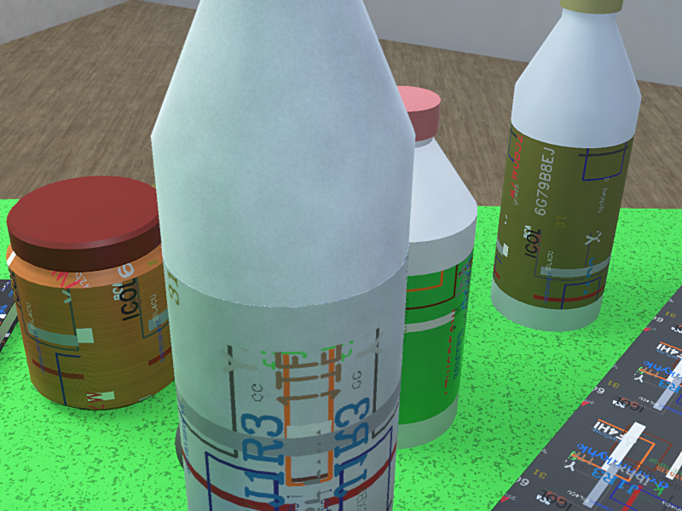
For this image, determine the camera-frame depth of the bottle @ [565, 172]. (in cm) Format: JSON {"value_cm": 44.8}
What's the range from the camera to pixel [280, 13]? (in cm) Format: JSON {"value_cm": 21.9}
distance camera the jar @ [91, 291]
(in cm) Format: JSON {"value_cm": 39.2}
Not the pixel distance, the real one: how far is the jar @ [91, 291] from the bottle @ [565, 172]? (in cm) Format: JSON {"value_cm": 23.8}
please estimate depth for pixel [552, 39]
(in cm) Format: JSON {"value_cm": 44.1}
